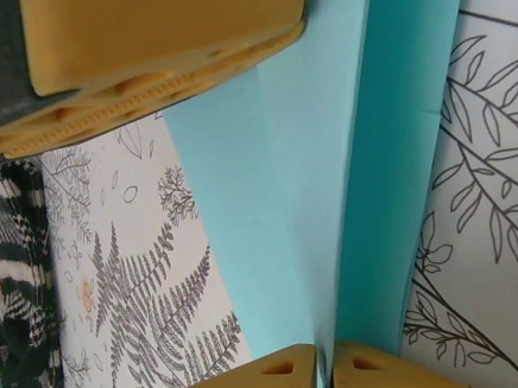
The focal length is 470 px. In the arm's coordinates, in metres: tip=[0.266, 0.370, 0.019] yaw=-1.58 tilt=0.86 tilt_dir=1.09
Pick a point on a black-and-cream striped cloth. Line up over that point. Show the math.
Black-and-cream striped cloth: at (29, 231)
Going straight down, the gripper lands at: (342, 356)
Error right in the picture ≈ -0.203 m
Error up in the picture ≈ 0.002 m
Picture right, in the arm's axes = (cos(yaw), sin(yaw)) = (cos(-1.58), sin(-1.58)) = (-0.009, -1.000)
Picture up, in the arm's axes = (-sin(yaw), cos(yaw)) = (1.000, -0.009)
Move = error right · picture right + error up · picture up = -0.203 · (-0.009, -1.000) + 0.002 · (1.000, -0.009) = (0.004, 0.203) m
New position = tip + move = (0.266, 0.370) + (0.004, 0.203) = (0.270, 0.573) m
Length of the move = √(0.004² + 0.203²) = 0.203 m
Lined up before moving (within 0.02 m)? 0.203 ≥ 0.02, so no
